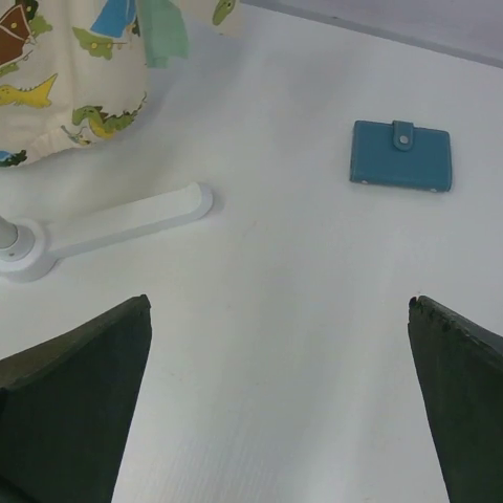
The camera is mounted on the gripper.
**Question:** Identify whether the closed card holder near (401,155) is left or right of the gripper in the image.
**Answer:** Right

**Question:** Along the gripper's pointing direction, would the closed card holder lie beyond a 14 cm advance?
**Answer:** Yes

